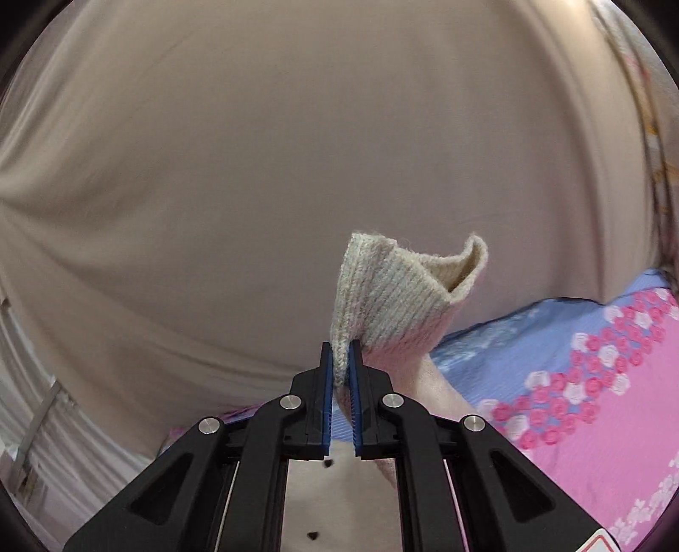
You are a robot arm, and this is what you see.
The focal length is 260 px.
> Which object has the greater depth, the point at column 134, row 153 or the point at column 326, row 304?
the point at column 326, row 304
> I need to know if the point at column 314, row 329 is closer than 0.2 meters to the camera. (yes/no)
no
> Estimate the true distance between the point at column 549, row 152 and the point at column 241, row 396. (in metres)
0.761 meters
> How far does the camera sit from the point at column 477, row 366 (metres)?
0.398 meters
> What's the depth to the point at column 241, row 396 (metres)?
0.583 meters
